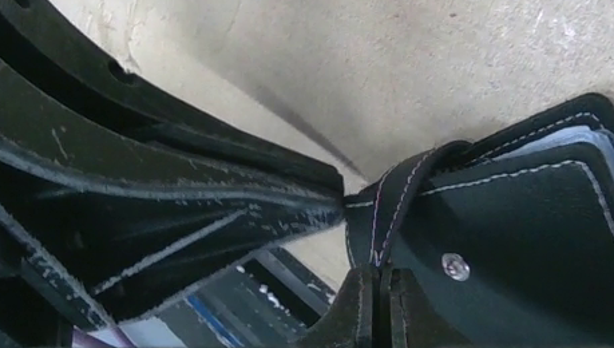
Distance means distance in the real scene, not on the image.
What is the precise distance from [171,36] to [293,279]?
0.123 meters

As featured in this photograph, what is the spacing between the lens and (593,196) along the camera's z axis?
118mm

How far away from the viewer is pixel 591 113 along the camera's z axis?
5.30 inches

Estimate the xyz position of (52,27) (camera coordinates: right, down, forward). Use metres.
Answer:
(-0.062, -0.036, 0.152)

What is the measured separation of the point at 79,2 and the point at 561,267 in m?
0.273

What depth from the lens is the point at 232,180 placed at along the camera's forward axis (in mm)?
170

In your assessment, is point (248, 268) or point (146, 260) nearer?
point (146, 260)

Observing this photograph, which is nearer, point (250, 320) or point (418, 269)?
point (418, 269)

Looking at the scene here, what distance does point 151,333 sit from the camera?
0.428 metres

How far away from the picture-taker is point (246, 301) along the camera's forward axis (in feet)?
1.030

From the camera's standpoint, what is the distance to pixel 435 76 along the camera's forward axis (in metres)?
0.170

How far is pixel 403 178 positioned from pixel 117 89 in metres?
0.080

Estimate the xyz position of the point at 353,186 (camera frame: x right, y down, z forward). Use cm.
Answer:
(1.8, 0.5, 21.8)

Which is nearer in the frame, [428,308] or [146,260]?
[428,308]

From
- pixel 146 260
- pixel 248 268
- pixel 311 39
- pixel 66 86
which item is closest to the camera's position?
pixel 66 86

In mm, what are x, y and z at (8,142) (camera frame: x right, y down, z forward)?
(-58, -6, 122)

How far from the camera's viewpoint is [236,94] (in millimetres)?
247

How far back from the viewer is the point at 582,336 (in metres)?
0.134

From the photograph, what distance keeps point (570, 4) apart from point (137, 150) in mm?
113

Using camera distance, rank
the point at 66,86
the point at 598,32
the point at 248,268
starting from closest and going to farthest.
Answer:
the point at 598,32 < the point at 66,86 < the point at 248,268

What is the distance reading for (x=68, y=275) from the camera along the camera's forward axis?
160 mm

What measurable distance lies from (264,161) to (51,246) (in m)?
0.061

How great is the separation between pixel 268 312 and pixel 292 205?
0.135m
